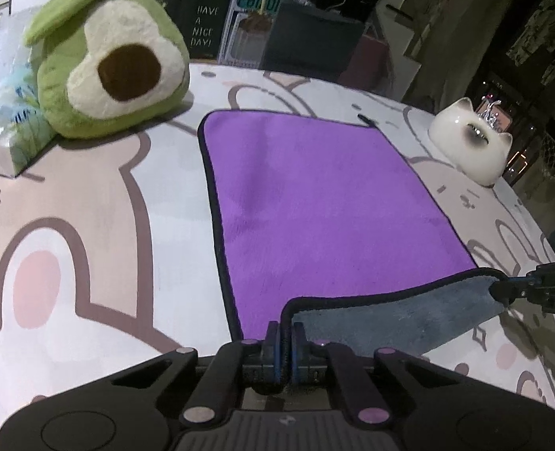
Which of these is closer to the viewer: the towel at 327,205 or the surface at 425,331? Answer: The surface at 425,331 is nearer the lens.
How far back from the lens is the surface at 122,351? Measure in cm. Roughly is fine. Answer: The camera is 15 centimeters from the surface at 122,351.
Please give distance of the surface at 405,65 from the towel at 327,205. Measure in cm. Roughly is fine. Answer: 241 centimeters
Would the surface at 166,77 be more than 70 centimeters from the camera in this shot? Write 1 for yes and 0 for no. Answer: 0
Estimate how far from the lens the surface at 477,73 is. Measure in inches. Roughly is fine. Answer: Roughly 85 inches from the viewpoint.
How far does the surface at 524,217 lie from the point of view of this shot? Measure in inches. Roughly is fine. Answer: Somewhere near 19 inches.
